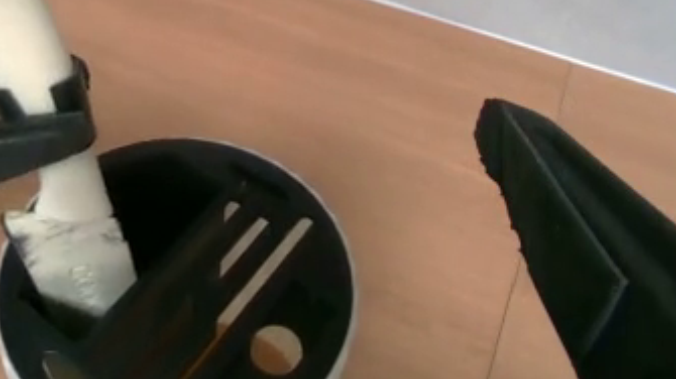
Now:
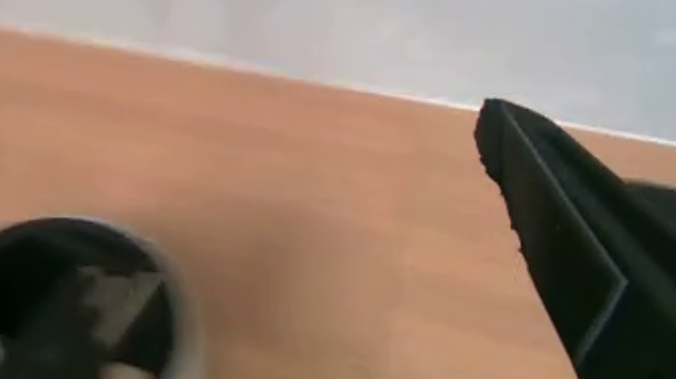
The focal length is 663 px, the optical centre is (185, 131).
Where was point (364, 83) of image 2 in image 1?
[514, 33]
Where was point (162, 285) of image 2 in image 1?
[313, 233]
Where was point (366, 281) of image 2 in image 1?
[493, 254]
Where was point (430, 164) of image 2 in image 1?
[579, 135]
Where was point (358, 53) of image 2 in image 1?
out of view
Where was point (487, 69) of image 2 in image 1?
[670, 36]
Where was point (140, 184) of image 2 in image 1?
[248, 109]
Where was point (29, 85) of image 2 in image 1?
out of view
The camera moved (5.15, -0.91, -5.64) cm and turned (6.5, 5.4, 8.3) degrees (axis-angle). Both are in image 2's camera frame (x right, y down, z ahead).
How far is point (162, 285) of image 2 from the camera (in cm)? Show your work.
Same point in image 1: (313, 233)
Lens distortion: small
With the camera's turn undone = (313, 233) rotated by (-6.5, -5.4, -8.3) degrees = (270, 294)
Disparity in x = 270 − 162 = 108 px
Pixels from centre = 270 − 185 = 85 px
Depth = (focal length × move right − pixels from centre × move ahead) ÷ disparity = (663 × 5.15 − 85 × (-5.64)) ÷ 108 = (3414.45 − (-479.4)) ÷ 108 = 3893.85 ÷ 108 = 36.1 cm
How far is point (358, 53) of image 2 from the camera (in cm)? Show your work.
Same point in image 1: out of view, so can't triangulate
Estimated depth ≈ 74.3 cm
